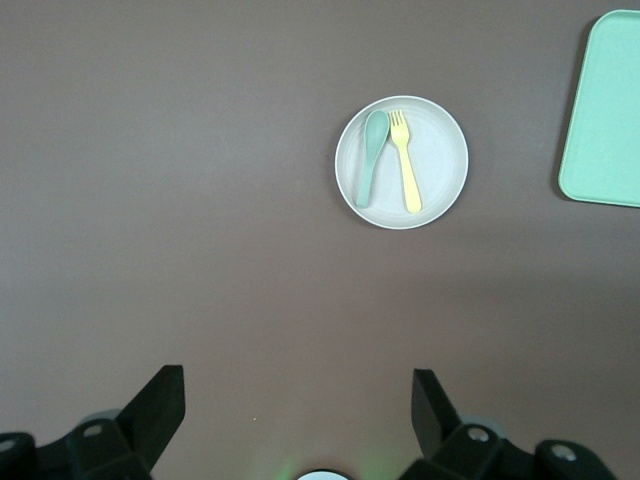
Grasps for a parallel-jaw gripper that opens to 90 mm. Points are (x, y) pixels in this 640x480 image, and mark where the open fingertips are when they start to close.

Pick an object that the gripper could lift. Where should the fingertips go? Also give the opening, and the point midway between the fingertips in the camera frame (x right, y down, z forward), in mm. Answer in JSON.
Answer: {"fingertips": [[391, 170], [421, 166]], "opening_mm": 48, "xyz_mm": [131, -120, 609]}

